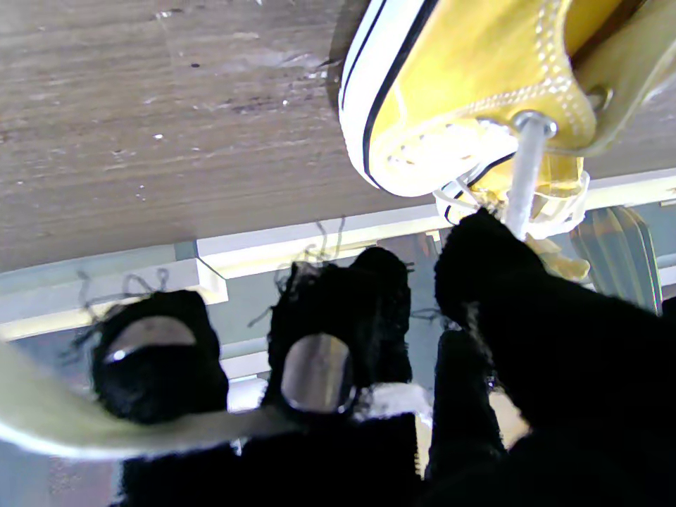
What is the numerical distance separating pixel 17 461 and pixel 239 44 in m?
0.58

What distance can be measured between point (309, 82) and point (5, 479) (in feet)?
1.93

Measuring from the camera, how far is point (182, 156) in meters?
0.20

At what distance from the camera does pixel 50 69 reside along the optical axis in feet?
0.41

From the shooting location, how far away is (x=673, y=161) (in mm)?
556

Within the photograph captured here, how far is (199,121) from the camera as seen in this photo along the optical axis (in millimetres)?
175

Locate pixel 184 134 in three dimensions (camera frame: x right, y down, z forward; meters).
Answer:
(-0.074, -0.057, 0.183)

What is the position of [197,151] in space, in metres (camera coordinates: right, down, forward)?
(-0.075, -0.054, 0.202)

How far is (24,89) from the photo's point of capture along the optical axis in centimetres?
13.0

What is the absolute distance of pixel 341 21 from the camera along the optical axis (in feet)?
0.43

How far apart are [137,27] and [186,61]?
2.0cm

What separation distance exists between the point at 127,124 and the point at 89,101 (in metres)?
0.02

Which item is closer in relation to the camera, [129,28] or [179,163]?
[129,28]

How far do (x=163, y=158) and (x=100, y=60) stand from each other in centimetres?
8.0

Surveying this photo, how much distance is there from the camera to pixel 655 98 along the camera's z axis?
277 millimetres

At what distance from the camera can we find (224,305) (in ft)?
1.71

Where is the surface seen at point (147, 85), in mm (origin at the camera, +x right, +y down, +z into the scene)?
(-71, -63, 142)

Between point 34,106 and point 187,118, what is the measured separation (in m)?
0.06

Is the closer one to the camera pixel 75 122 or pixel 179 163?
pixel 75 122

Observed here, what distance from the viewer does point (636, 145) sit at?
15.95 inches
